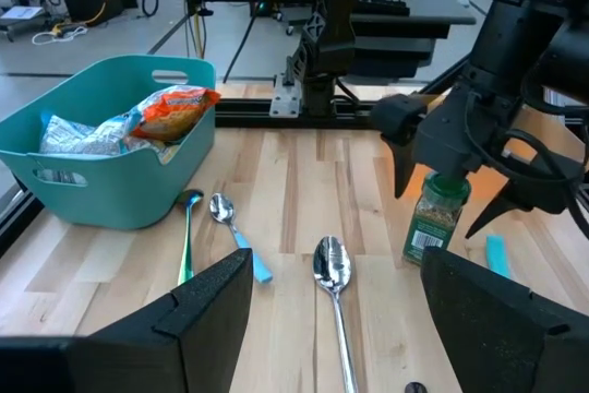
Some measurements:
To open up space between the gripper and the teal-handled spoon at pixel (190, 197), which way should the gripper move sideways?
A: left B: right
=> B
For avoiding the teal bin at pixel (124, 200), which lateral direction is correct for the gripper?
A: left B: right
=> B
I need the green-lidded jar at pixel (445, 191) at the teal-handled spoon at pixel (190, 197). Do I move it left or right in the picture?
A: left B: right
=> A
